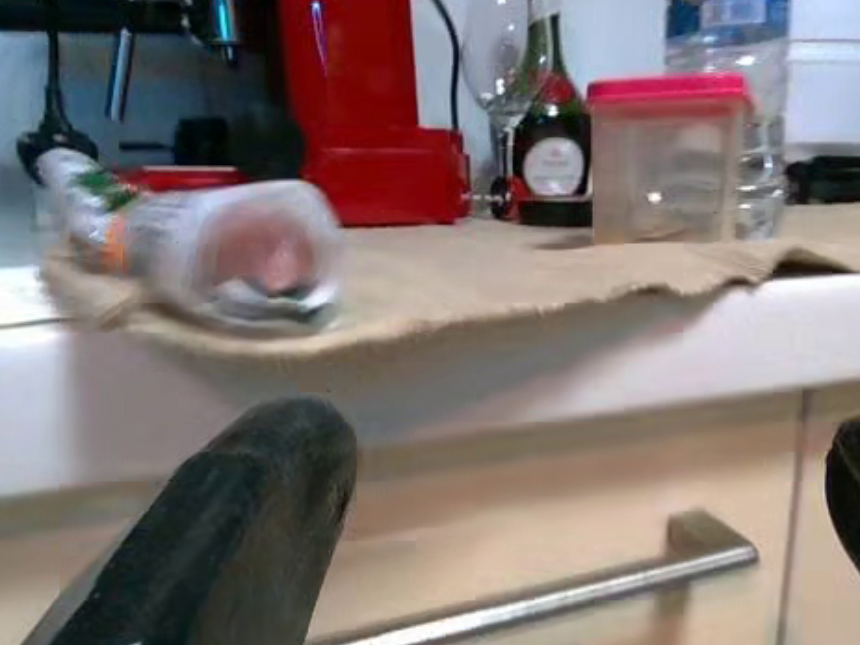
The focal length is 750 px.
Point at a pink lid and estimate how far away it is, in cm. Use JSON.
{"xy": [730, 86], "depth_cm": 29.3}
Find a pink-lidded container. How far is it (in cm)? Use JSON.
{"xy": [665, 131], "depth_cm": 29.8}
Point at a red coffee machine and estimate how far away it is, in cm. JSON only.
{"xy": [322, 10], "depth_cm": 51.5}
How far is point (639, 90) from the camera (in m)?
0.292
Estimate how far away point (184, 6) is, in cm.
55.1
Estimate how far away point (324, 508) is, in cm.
9.2
